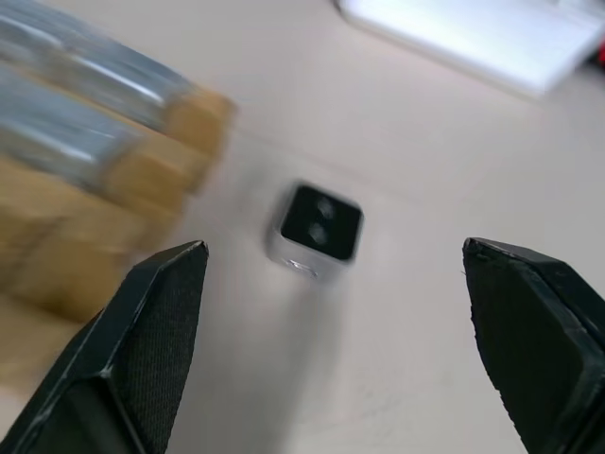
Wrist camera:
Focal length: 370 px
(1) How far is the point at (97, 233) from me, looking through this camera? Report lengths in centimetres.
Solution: 12.8 centimetres
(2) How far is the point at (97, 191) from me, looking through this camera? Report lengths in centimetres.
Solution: 13.8 centimetres
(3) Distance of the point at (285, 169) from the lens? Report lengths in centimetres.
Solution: 22.6 centimetres
